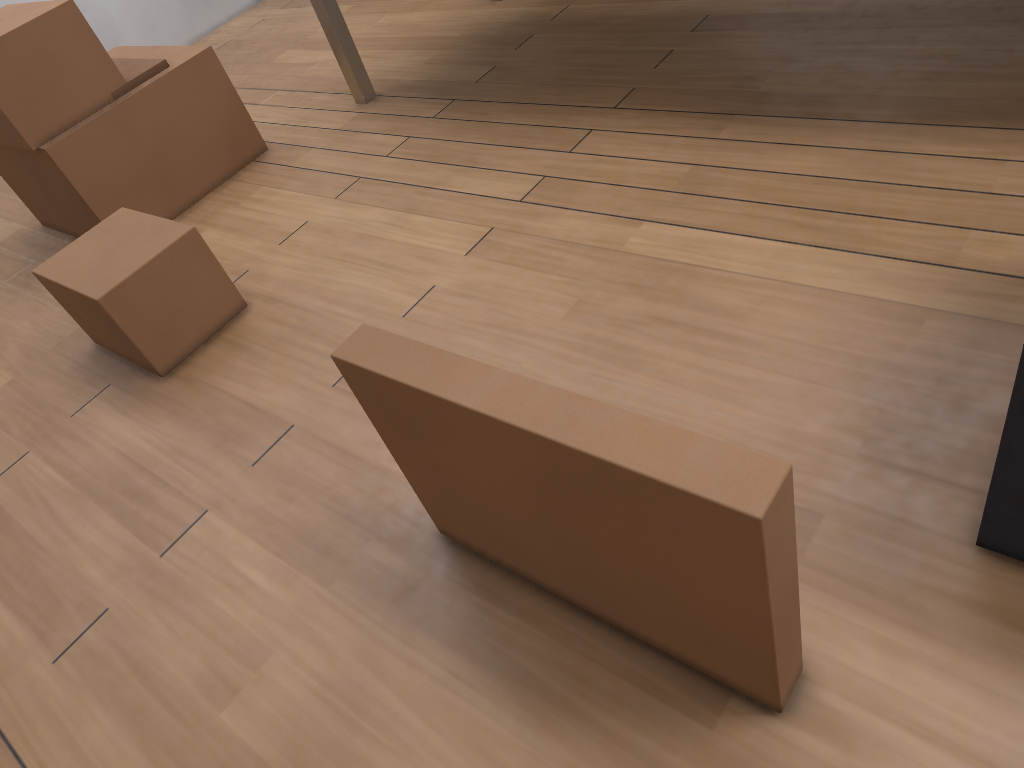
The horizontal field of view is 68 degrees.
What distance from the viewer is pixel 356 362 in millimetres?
1136

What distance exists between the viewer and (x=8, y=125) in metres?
2.564

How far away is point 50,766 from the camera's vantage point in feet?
4.545

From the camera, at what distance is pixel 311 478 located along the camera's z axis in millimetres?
1722

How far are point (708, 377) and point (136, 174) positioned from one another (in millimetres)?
2336

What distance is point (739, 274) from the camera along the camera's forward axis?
1.792 metres

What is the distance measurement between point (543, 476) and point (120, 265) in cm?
164.2

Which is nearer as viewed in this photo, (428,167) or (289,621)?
(289,621)

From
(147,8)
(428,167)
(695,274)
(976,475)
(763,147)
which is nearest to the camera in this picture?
(976,475)

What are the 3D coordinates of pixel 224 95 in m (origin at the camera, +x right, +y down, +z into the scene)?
(-1.148, -1.152, 3.008)

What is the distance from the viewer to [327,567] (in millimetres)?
1526

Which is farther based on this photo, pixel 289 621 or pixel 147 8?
pixel 147 8

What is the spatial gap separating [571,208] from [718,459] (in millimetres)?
1506

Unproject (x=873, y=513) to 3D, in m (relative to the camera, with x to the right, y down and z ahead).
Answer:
(0.610, 0.218, 1.271)

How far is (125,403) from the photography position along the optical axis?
2160 millimetres

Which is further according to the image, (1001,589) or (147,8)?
(147,8)

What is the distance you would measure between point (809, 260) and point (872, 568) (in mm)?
810

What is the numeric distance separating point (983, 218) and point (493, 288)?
1.166 metres

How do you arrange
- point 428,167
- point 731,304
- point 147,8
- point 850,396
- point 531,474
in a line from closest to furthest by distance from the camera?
point 531,474 < point 850,396 < point 731,304 < point 428,167 < point 147,8

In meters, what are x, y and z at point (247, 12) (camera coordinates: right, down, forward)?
(-1.778, -2.498, 5.065)

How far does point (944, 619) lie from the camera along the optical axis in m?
1.121

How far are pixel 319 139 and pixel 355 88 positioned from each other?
0.970 ft

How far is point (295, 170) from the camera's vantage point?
297.8 centimetres
